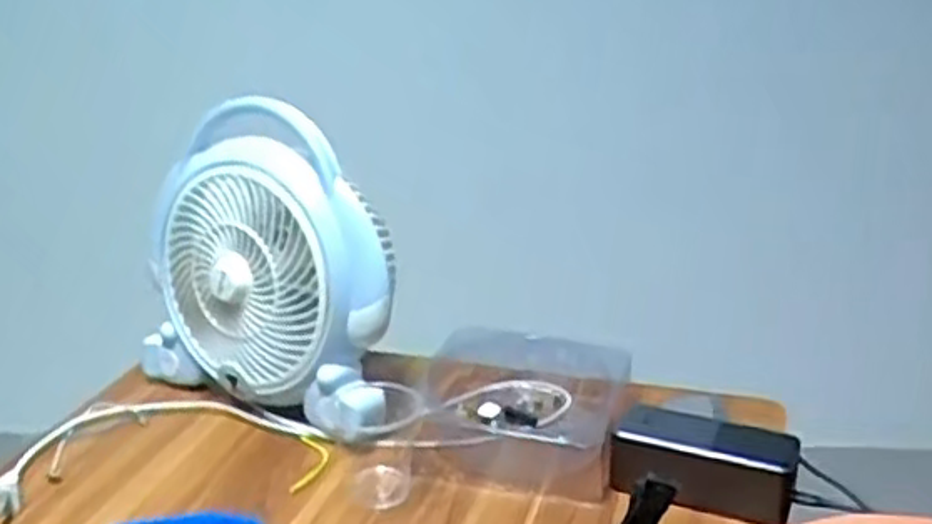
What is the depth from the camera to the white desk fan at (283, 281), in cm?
84.4
